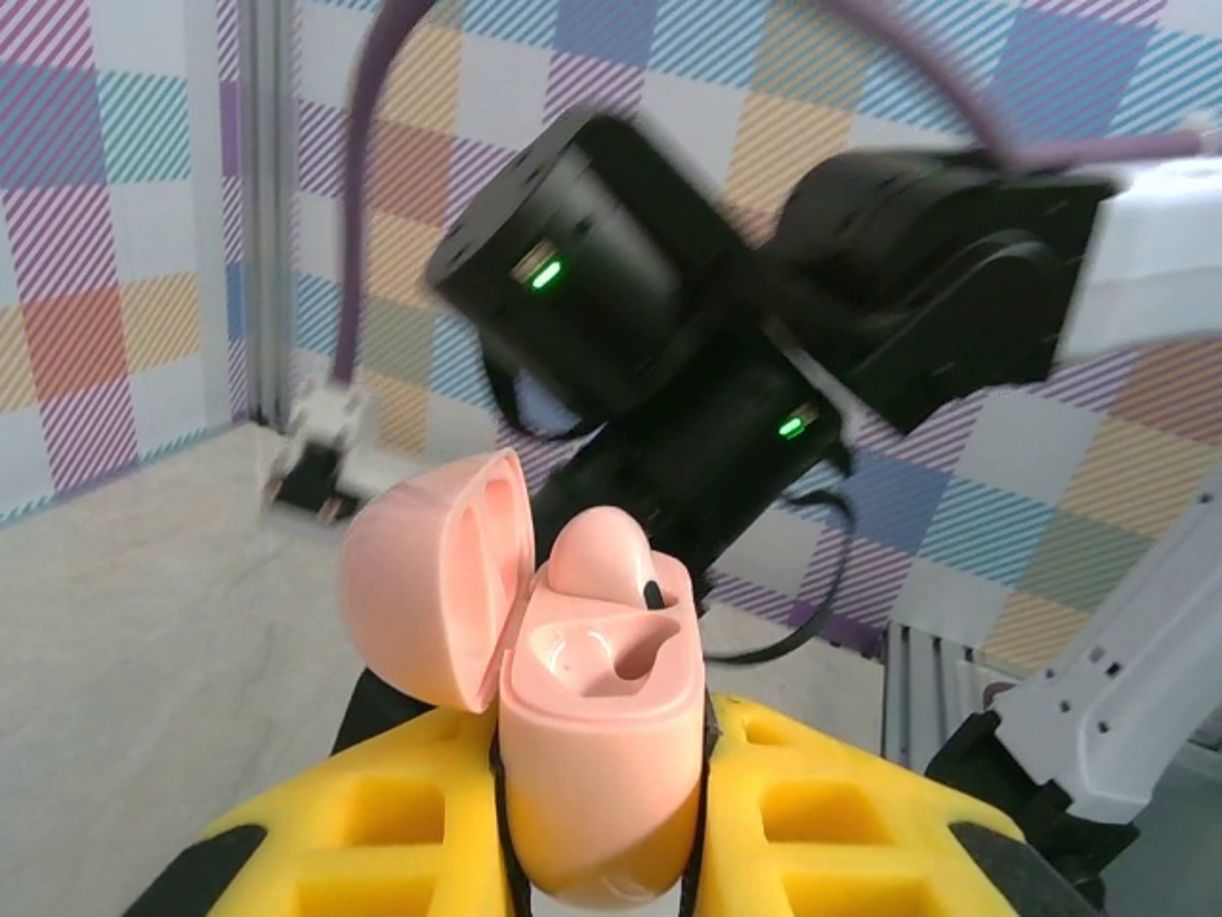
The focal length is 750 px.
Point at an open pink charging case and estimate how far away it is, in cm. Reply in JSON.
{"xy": [592, 746], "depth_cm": 6.3}
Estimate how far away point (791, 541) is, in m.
0.737
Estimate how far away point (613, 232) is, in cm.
18.1
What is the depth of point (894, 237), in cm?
18.6
